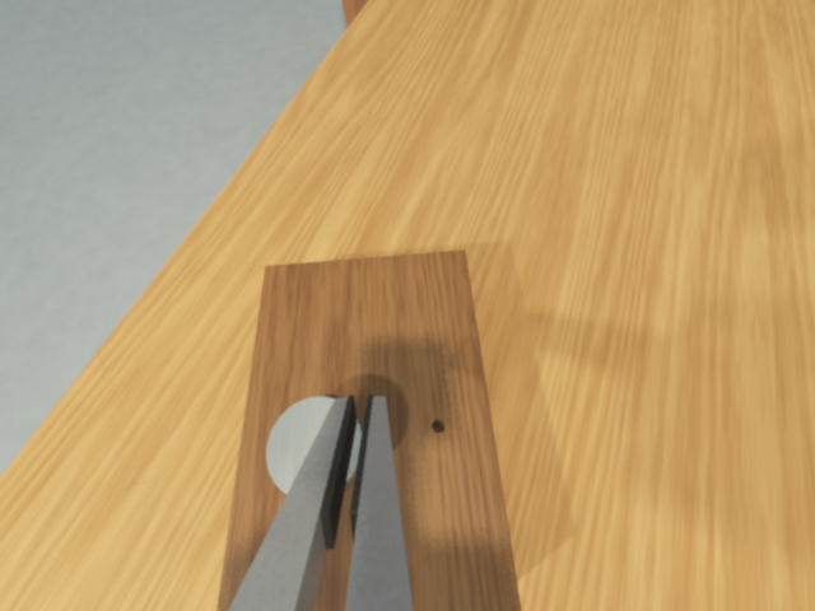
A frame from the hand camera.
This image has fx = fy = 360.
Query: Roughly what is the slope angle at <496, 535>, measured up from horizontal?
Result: Roughly 0 degrees
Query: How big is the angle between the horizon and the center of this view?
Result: Roughly 64 degrees
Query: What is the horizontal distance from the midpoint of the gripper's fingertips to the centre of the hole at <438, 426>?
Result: Roughly 0.9 in
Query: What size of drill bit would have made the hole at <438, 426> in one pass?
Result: Roughly 0.2 in
